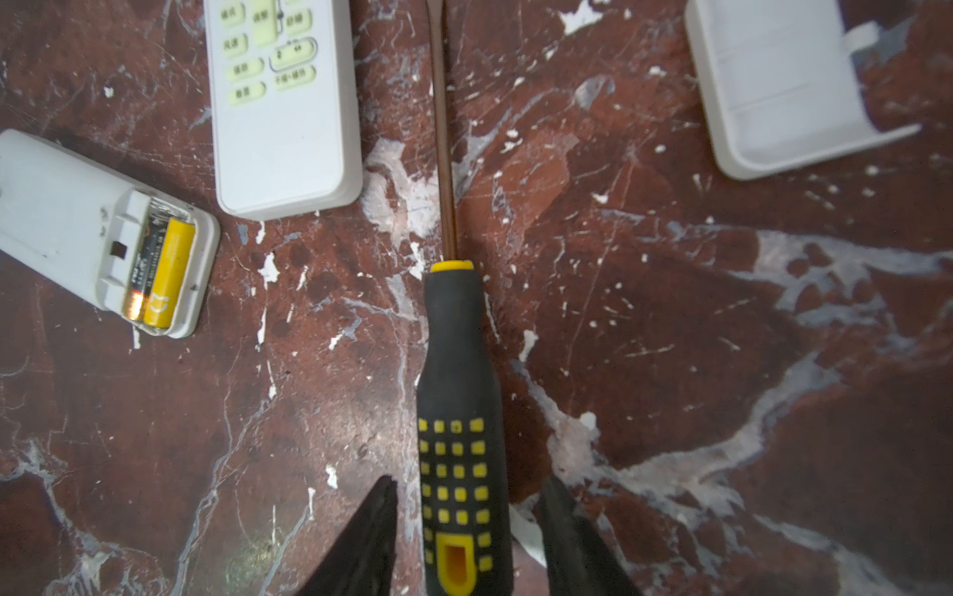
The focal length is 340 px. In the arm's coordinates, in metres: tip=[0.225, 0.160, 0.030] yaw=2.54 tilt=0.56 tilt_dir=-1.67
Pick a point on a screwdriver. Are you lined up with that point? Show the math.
Screwdriver: at (459, 412)
Where the gripper would land: (460, 492)
Offset right in the picture ≈ 0.001 m
Offset up in the picture ≈ 0.022 m
Picture right, in the arm's axes = (cos(yaw), sin(yaw)) = (cos(2.54), sin(2.54)) = (-0.824, 0.566)
Picture up, in the arm's axes = (-sin(yaw), cos(yaw)) = (-0.566, -0.824)
Move = offset right × picture right + offset up × picture up = 0.001 × (-0.824, 0.566) + 0.022 × (-0.566, -0.824) = (-0.013, -0.018) m
Target = tip + move = (0.225, 0.160) + (-0.013, -0.018) = (0.212, 0.142) m
Length of the move = √((-0.013)² + (-0.018)²) = 0.022 m
Lined up (within 0.02 m)? 0.022 ≥ 0.02, so no
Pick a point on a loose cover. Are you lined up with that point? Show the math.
Loose cover: at (783, 87)
Where the gripper would land: (460, 492)
Offset right in the picture ≈ 0.085 m
Offset up in the picture ≈ 0.103 m
Picture right, in the arm's axes = (cos(yaw), sin(yaw)) = (cos(2.54), sin(2.54)) = (-0.824, 0.566)
Picture up, in the arm's axes = (-sin(yaw), cos(yaw)) = (-0.566, -0.824)
Move = offset right × picture right + offset up × picture up = 0.085 × (-0.824, 0.566) + 0.103 × (-0.566, -0.824) = (-0.128, -0.037) m
Target = tip + move = (0.225, 0.160) + (-0.128, -0.037) = (0.097, 0.123) m
Length of the move = √((-0.128)² + (-0.037)²) = 0.133 m
Lined up (within 0.02 m)? 0.133 ≥ 0.02, so no
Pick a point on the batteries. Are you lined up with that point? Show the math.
Batteries: at (165, 273)
Where the gripper would land: (460, 492)
Offset right in the picture ≈ -0.129 m
Offset up in the picture ≈ 0.062 m
Picture right, in the arm's axes = (cos(yaw), sin(yaw)) = (cos(2.54), sin(2.54)) = (-0.824, 0.566)
Picture up, in the arm's axes = (-sin(yaw), cos(yaw)) = (-0.566, -0.824)
Move = offset right × picture right + offset up × picture up = -0.129 × (-0.824, 0.566) + 0.062 × (-0.566, -0.824) = (0.071, -0.124) m
Target = tip + move = (0.225, 0.160) + (0.071, -0.124) = (0.296, 0.036) m
Length of the move = √(0.071² + (-0.124)²) = 0.143 m
Lined up (within 0.02 m)? 0.143 ≥ 0.02, so no
